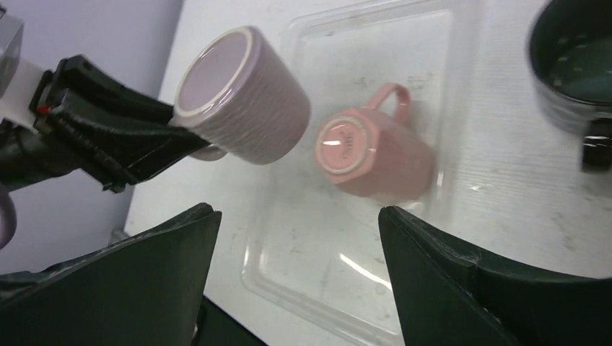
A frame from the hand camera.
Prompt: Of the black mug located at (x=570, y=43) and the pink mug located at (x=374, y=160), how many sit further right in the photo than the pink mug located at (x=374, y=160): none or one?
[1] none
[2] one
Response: [2]

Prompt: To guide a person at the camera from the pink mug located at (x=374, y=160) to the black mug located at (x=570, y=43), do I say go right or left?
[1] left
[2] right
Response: [2]

